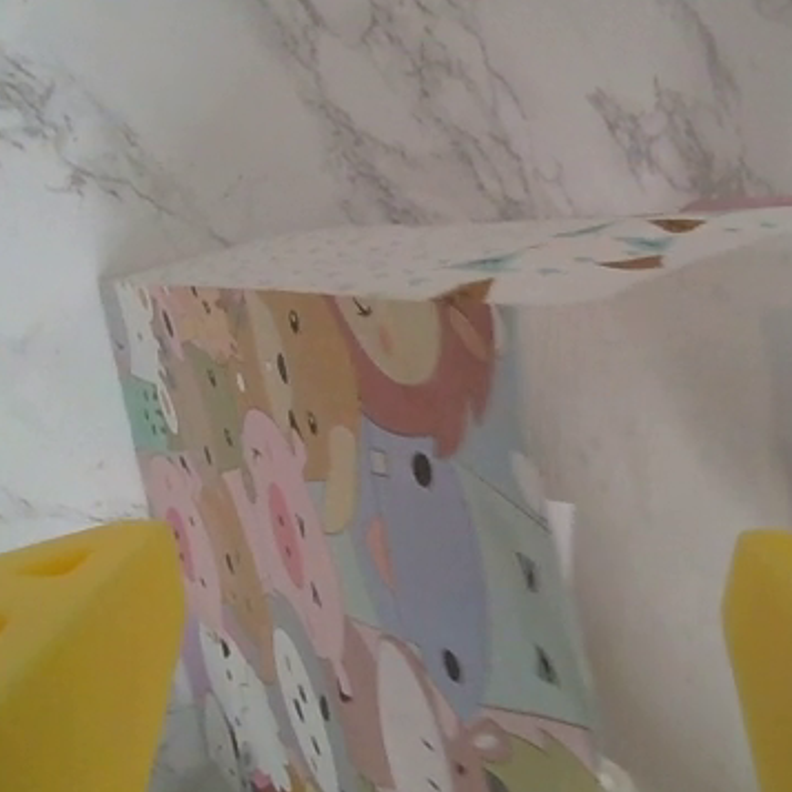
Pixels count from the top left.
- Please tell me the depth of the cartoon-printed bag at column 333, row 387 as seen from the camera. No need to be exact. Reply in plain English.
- The estimated depth of the cartoon-printed bag at column 333, row 387 from the camera is 0.17 m.
